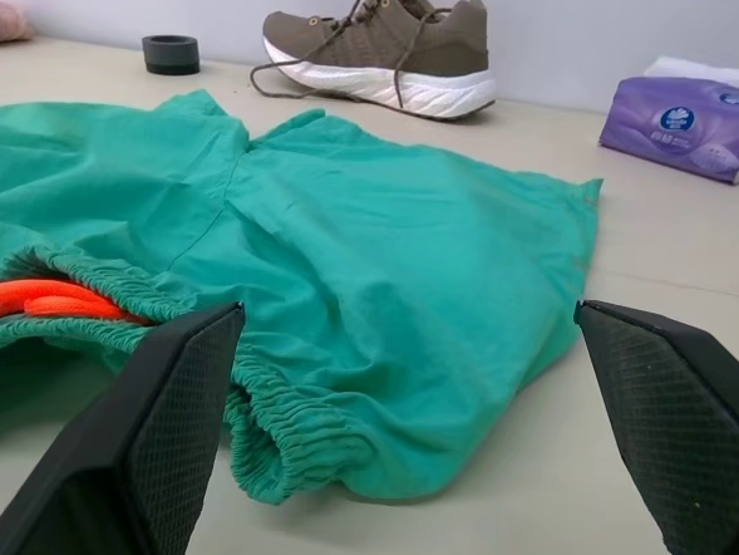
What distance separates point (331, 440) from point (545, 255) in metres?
0.174

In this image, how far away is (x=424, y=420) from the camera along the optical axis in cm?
16.3

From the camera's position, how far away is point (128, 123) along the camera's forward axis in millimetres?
357

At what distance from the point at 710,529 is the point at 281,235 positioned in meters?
0.200

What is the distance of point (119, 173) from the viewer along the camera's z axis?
255 millimetres

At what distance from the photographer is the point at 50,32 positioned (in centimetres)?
72.8

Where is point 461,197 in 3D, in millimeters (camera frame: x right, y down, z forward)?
(52, -45, 279)

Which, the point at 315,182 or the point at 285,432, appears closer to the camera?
the point at 285,432

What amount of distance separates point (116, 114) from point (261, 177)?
0.149 meters

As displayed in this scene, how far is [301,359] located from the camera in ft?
0.553

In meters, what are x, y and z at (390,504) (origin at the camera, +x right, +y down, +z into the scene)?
(0.007, 0.070, 0.153)

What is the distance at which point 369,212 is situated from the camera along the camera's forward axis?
27.6cm

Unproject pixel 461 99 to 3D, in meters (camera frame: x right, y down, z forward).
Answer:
(0.092, -0.179, 0.497)

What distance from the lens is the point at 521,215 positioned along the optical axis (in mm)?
290

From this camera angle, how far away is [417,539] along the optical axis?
144 millimetres

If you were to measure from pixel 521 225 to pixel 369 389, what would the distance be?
6.18 inches

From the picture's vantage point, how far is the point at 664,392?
0.076m

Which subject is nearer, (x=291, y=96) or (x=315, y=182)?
(x=315, y=182)

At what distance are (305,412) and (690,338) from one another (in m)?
0.096

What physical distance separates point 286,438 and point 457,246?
0.464 feet

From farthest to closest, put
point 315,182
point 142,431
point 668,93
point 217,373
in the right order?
point 668,93 > point 315,182 > point 217,373 > point 142,431

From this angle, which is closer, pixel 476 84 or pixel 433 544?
pixel 433 544

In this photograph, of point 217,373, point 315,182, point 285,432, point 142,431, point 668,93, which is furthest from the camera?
point 668,93
